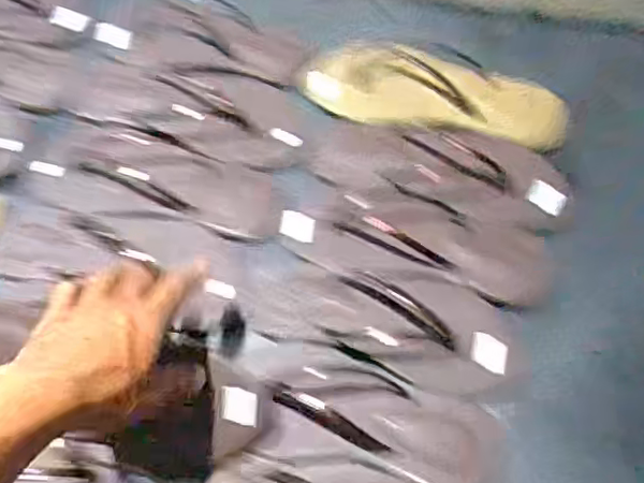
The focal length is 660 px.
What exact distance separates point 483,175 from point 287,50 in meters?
0.244

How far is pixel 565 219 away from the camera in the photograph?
0.551 m

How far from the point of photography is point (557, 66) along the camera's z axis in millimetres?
626

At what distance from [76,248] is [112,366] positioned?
265 millimetres

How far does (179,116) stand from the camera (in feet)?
2.154

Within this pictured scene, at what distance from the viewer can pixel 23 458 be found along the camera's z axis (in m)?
0.319

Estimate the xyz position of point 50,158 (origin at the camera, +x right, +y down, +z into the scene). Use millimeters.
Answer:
(-268, -82, 648)

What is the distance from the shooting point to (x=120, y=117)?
0.666m

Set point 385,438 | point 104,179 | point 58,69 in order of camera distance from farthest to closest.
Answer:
point 58,69 → point 104,179 → point 385,438

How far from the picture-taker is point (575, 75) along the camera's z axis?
608mm

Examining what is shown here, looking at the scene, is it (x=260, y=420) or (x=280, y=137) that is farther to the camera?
(x=280, y=137)

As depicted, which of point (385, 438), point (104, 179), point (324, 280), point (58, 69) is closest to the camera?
point (385, 438)

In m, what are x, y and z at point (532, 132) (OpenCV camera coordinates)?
(0.188, -0.097, 0.584)

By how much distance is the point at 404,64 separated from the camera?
649 mm

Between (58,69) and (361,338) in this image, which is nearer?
(361,338)

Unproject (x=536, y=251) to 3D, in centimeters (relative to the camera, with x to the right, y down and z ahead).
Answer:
(18.2, 0.9, 55.8)

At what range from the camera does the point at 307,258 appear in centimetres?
57.3

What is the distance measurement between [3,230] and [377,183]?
1.162 ft

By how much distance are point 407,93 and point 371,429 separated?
31.9 centimetres

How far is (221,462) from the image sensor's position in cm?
49.8

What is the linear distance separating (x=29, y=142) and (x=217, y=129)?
0.191m

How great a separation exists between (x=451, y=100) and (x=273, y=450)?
353mm
